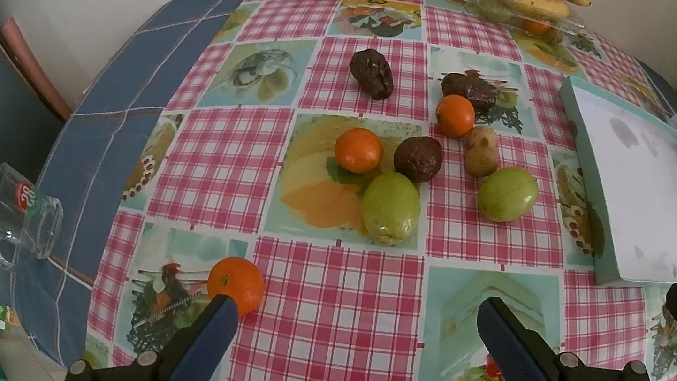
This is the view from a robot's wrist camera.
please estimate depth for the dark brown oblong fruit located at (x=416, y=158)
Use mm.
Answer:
roughly 195 millimeters
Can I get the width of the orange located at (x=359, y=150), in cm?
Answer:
roughly 3.4 centimeters
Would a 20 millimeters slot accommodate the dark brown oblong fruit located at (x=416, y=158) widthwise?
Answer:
no
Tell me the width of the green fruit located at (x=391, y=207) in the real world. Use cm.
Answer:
roughly 3.7 centimeters
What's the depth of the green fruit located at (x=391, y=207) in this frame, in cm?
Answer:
roughly 17.8 centimeters
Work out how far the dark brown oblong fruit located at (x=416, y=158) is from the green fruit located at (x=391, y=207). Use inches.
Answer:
roughly 1.7 inches
